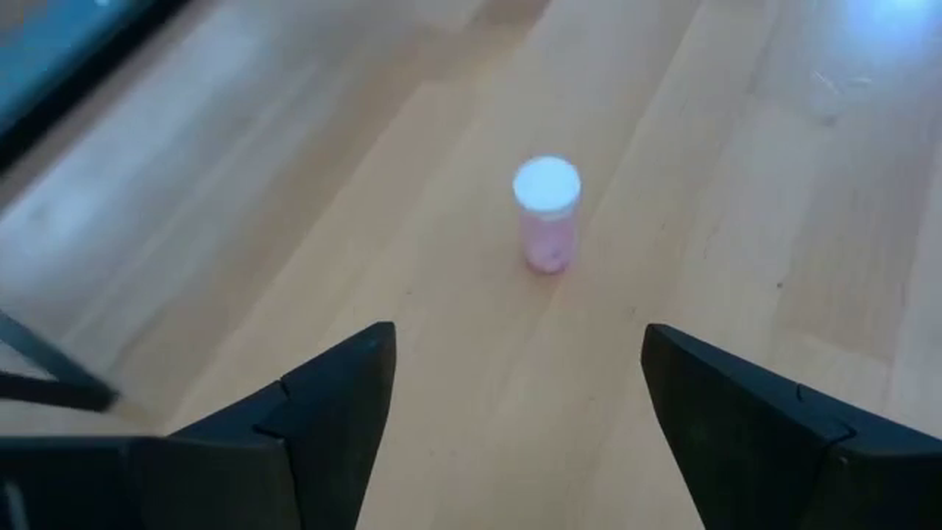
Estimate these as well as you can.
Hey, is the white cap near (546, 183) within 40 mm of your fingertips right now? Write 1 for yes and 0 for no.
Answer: 0
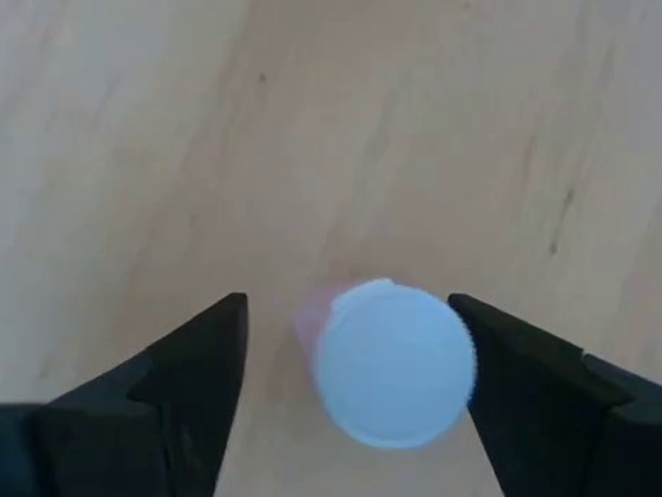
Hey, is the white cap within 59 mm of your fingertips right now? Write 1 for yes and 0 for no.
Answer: 1
